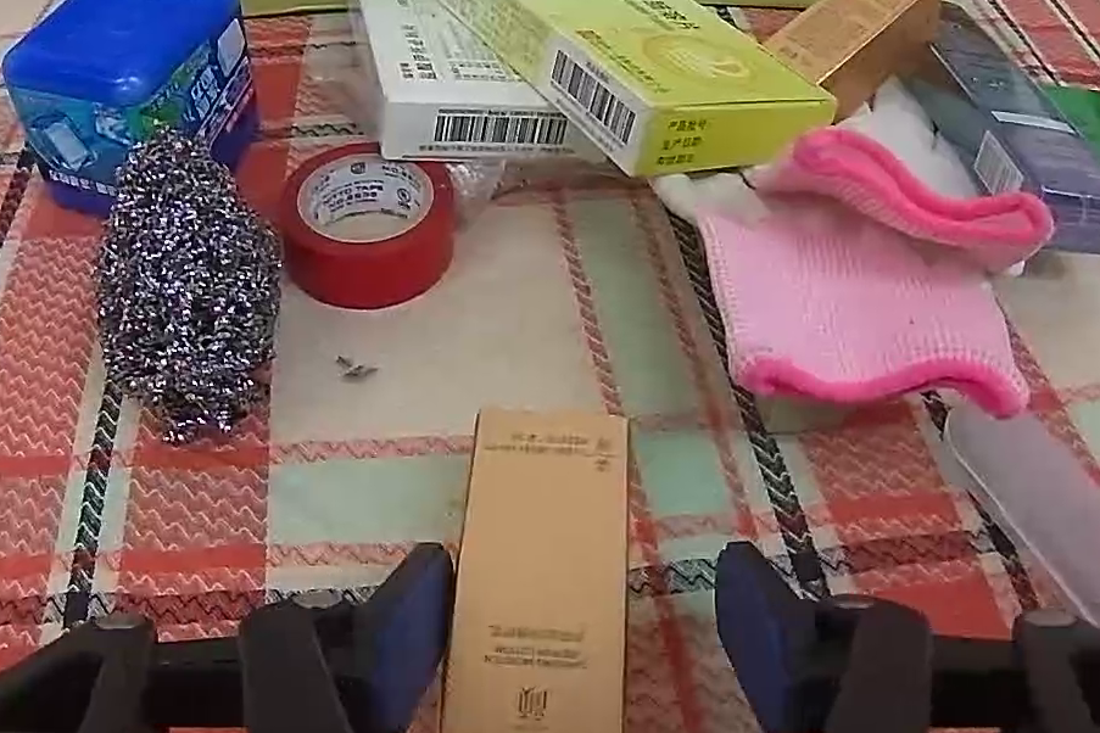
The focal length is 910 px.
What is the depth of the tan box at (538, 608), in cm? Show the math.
Real span ≈ 2.7 cm
Edges: (454, 606), (625, 611)
Span in pixels = √((625 − 454)² + (611 − 606)²) = 171 px
Depth = focal length × real span ÷ span in pixels = 910 × 2.7 ÷ 171 = 14.4 cm
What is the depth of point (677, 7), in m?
0.266
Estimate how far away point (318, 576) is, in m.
0.174
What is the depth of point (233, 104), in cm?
24.5
